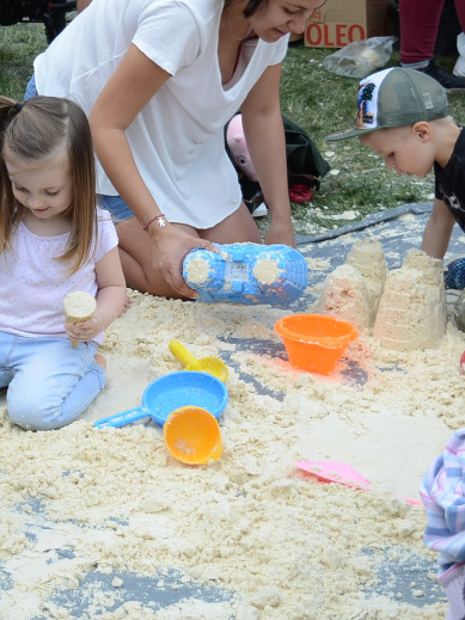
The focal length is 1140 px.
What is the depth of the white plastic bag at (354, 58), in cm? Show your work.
Edges: (330, 72), (393, 38)
Actual size ≈ 32.9 cm
Size in the image = √((393 - 330)² + (72 - 38)²) = 72 px
Depth = focal length × actual size / size in the image = 1140 × 32.9 / 72 = 520.9 cm
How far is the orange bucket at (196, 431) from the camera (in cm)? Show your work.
Edges: (163, 435), (221, 435)
Actual size ≈ 12.8 cm
Size in the image = 221 - 163 = 58 px
Depth = focal length × actual size / size in the image = 1140 × 12.8 / 58 = 251.6 cm
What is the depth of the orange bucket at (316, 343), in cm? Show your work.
Edges: (275, 331), (357, 331)
Actual size ≈ 20.8 cm
Size in the image = 357 - 275 = 82 px
Depth = focal length × actual size / size in the image = 1140 × 20.8 / 82 = 289.2 cm
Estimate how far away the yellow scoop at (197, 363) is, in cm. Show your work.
Edges: (168, 348), (229, 374)
Actual size ≈ 16.3 cm
Size in the image = √((229 - 168)² + (374 - 348)²) = 66 px
Depth = focal length × actual size / size in the image = 1140 × 16.3 / 66 = 281.5 cm
